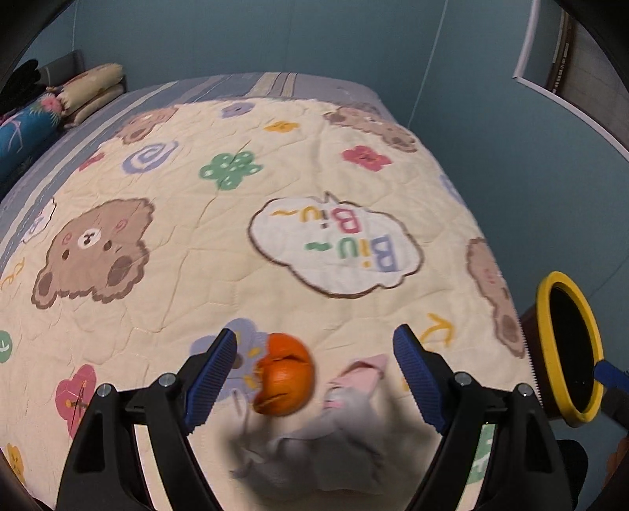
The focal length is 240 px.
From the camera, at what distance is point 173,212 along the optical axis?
269 mm

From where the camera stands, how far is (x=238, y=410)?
0.157 m

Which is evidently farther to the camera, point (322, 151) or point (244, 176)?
point (322, 151)

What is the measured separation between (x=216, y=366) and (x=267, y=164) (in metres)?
0.320

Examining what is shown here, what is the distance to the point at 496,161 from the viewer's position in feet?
2.074

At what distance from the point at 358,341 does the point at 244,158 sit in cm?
31.2

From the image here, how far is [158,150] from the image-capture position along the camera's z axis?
35.0 centimetres

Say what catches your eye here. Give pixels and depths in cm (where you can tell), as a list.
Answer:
- cartoon bear quilt [196, 244]: 24.6 cm
- blue floral bolster [23, 130]
- bin [550, 286]
- orange peel [284, 373]: 15.7 cm

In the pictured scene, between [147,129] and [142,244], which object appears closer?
[142,244]

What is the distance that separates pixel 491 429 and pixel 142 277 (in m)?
0.390

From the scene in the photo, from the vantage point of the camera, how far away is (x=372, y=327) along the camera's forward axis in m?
0.214

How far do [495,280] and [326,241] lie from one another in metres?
0.238

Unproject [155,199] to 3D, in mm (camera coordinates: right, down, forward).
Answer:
(-224, -96, 279)

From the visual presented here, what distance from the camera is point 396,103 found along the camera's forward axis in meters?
1.251

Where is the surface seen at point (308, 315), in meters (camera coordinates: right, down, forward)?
(-0.006, 0.043, 0.216)

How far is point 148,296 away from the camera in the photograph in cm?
20.3

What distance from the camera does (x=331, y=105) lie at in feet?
1.669

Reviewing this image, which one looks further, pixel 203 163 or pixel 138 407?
pixel 203 163
